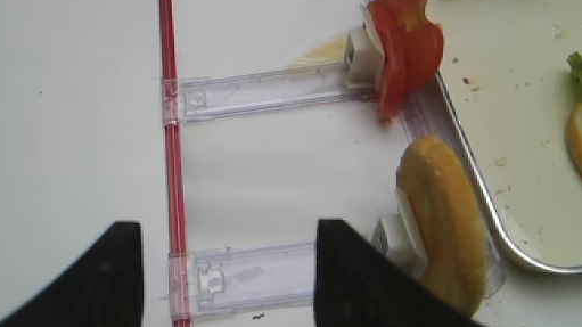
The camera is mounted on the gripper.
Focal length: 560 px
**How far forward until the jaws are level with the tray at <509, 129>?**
9.4 in

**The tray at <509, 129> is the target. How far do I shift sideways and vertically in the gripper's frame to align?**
7.4 in to the right, then 2.5 in down

